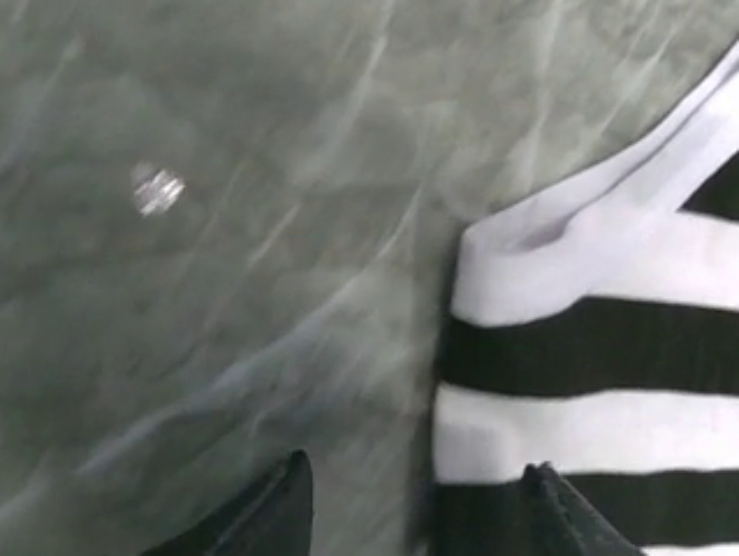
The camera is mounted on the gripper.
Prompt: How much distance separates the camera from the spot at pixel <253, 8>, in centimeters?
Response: approx. 13.2 cm

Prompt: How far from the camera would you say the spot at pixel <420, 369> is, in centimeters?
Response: approx. 15.9 cm

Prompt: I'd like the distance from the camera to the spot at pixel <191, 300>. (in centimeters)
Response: approx. 13.7 cm

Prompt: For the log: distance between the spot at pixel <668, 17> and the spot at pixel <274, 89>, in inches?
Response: approx. 3.1 in

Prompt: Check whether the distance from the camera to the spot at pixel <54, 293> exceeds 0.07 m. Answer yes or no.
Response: yes

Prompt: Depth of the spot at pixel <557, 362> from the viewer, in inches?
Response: approx. 6.8 in

